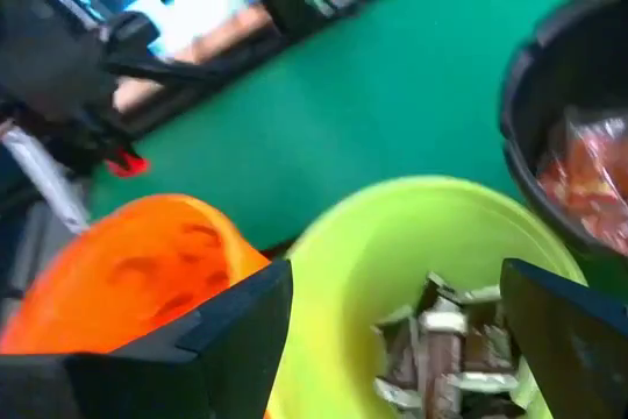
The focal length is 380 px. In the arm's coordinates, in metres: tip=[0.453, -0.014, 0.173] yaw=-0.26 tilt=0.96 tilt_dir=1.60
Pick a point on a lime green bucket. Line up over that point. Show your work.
Lime green bucket: pixel (421, 225)
Spot straight below the gripper: (473, 355)
Offset right in the image ≈ -0.014 m
Offset up in the image ≈ 0.065 m
Image right, in the arm's axes = (cos(yaw), sin(yaw)) = (cos(-0.26), sin(-0.26)) = (0.966, -0.257)
Image up, in the arm's axes = (-sin(yaw), cos(yaw)) = (0.257, 0.966)
Move = offset right × image right + offset up × image up = -0.014 × (0.966, -0.257) + 0.065 × (0.257, 0.966) = (0.003, 0.066) m
Target = tip + move = (0.453, -0.014) + (0.003, 0.066) = (0.456, 0.052) m
Length of the move = √(0.003² + 0.066²) = 0.066 m
Already lined up (within 0.02 m)? 0.066 ≥ 0.02, so no
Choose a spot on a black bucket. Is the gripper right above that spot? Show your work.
Black bucket: pixel (614, 54)
Spot straight below the gripper: (473, 355)
Offset right in the image ≈ 0.107 m
Offset up in the image ≈ 0.146 m
Image right, in the arm's axes = (cos(yaw), sin(yaw)) = (cos(-0.26), sin(-0.26)) = (0.966, -0.257)
Image up, in the arm's axes = (-sin(yaw), cos(yaw)) = (0.257, 0.966)
Move = offset right × image right + offset up × image up = 0.107 × (0.966, -0.257) + 0.146 × (0.257, 0.966) = (0.141, 0.114) m
Target = tip + move = (0.453, -0.014) + (0.141, 0.114) = (0.594, 0.100) m
Length of the move = √(0.141² + 0.114²) = 0.181 m
Lined up (within 0.02 m)? 0.181 ≥ 0.02, so no
